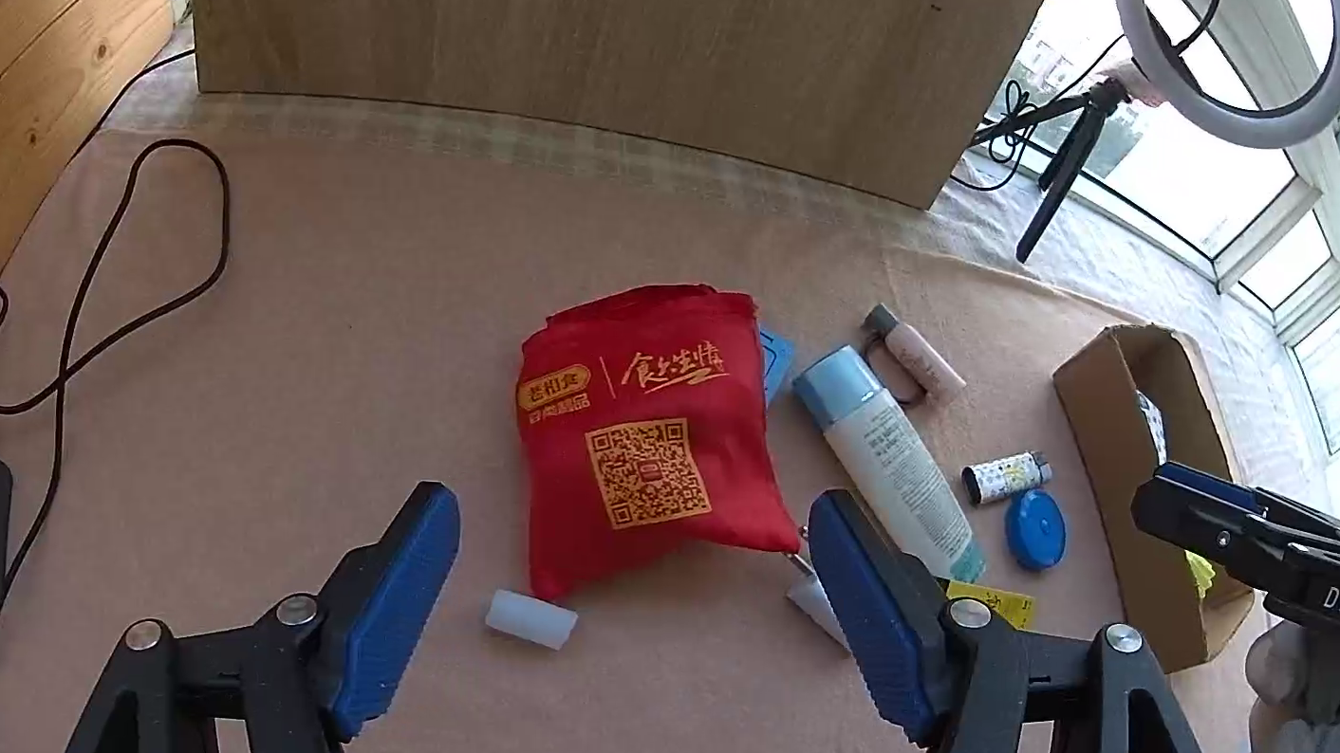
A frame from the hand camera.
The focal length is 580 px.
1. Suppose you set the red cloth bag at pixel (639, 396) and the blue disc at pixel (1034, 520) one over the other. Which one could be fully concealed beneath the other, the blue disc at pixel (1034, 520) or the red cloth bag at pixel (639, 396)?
the blue disc
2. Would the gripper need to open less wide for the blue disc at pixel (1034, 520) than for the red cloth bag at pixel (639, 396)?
yes
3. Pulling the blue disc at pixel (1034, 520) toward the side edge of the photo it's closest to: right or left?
right
